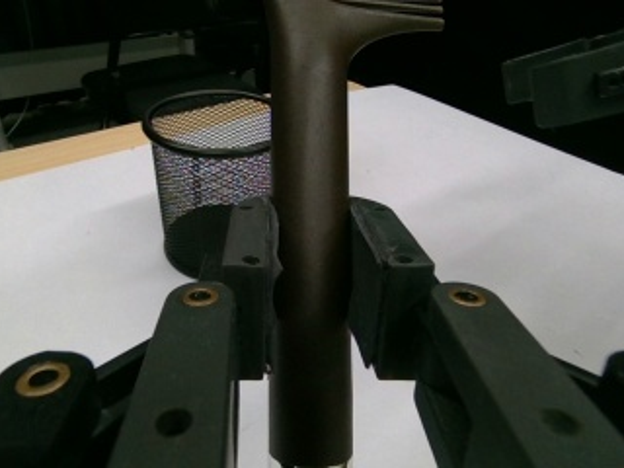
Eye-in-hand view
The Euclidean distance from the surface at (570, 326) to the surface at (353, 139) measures 0.276 m.
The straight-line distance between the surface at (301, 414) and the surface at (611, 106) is 0.161 m.
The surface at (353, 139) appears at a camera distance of 0.471 m.
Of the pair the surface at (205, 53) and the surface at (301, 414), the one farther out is the surface at (205, 53).
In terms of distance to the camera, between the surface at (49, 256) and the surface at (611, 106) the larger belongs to the surface at (49, 256).
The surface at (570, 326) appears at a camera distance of 0.284 m.
